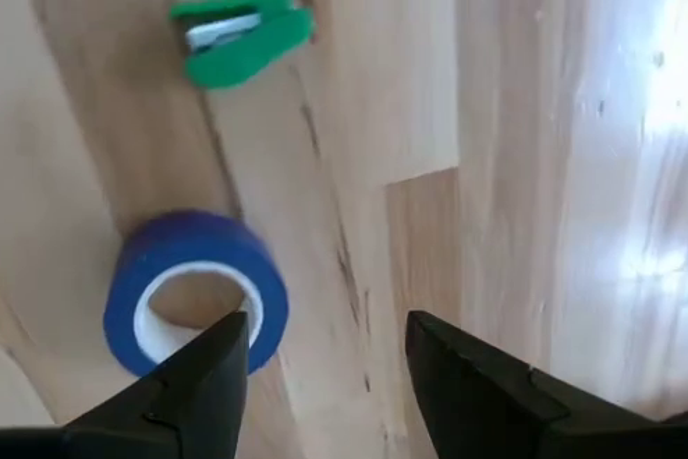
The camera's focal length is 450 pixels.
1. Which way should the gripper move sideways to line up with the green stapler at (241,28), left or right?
Left
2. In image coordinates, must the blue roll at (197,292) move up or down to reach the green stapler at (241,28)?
Up
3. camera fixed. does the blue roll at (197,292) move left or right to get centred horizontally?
Right
